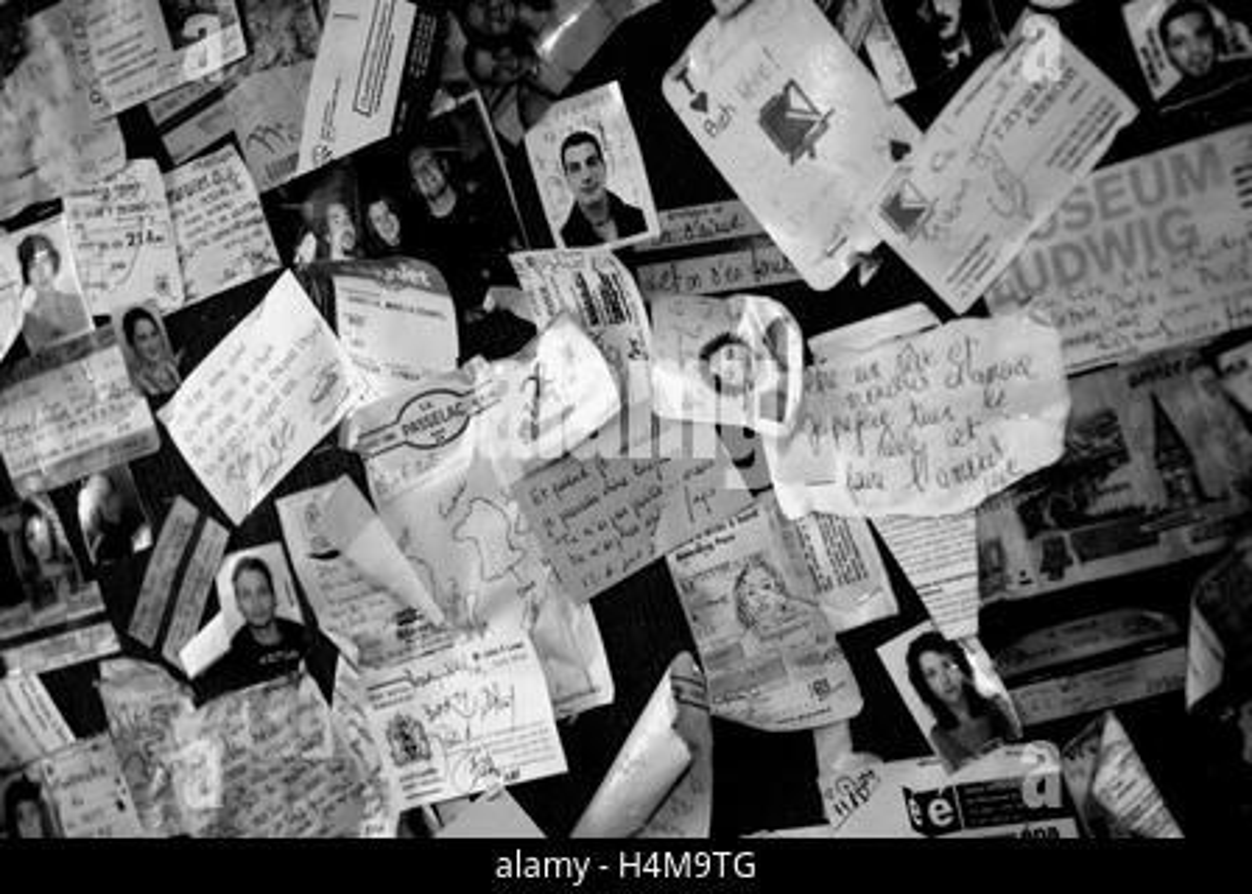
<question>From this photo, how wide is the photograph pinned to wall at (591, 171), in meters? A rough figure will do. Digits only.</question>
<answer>0.03</answer>
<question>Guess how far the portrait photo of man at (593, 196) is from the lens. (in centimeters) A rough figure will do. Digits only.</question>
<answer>62</answer>
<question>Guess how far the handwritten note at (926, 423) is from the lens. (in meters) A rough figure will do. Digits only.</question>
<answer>0.59</answer>
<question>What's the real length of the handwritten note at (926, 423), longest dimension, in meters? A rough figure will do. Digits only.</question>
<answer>0.09</answer>
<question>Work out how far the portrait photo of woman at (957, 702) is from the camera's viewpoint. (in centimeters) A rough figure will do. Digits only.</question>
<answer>60</answer>
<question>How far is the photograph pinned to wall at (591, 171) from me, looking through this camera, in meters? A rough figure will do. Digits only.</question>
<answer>0.62</answer>
